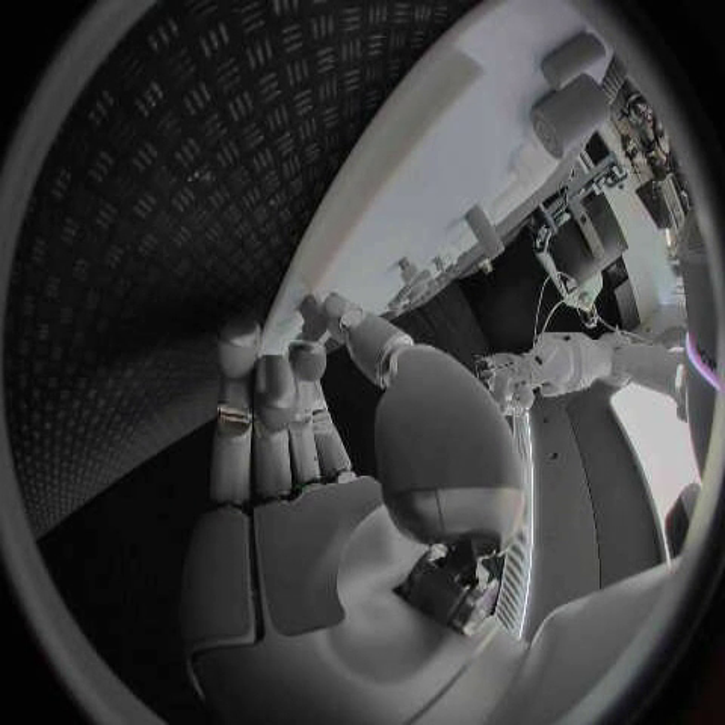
**Is pixel (197, 308) or pixel (382, 251) the nearer one?**
Pixel (197, 308)

**Based on this photo, what's the distance between pixel (197, 308) and pixel (382, 251)?**
9.6 cm

**How far away from the viewer does pixel (325, 180) sit?**
6.7 cm

**Who's closer to the camera, pixel (314, 151) or pixel (213, 363)?**
Pixel (314, 151)

**Okay, pixel (405, 175) versus pixel (446, 215): which one's closer to the camera?**
Pixel (405, 175)

